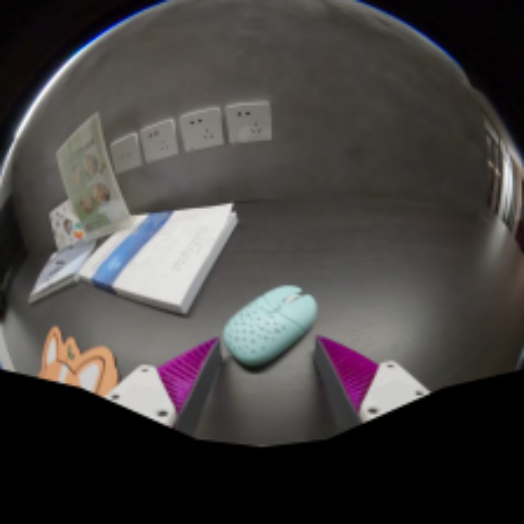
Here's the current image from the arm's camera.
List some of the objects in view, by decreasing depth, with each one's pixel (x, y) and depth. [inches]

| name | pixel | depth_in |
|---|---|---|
| white wall socket | [125, 153] | 14.0 |
| white wall socket | [157, 141] | 14.0 |
| white wall socket | [202, 129] | 13.8 |
| white wall socket | [246, 122] | 13.7 |
| white book | [162, 260] | 11.3 |
| mint green computer mouse | [265, 328] | 7.1 |
| white wall socket | [143, 391] | 2.8 |

